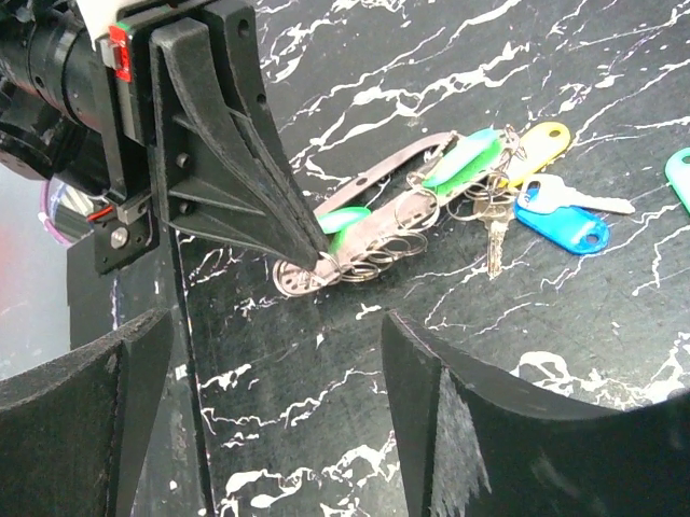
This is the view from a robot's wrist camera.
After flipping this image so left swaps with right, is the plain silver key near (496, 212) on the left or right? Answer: left
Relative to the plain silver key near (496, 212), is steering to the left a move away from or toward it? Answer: away from
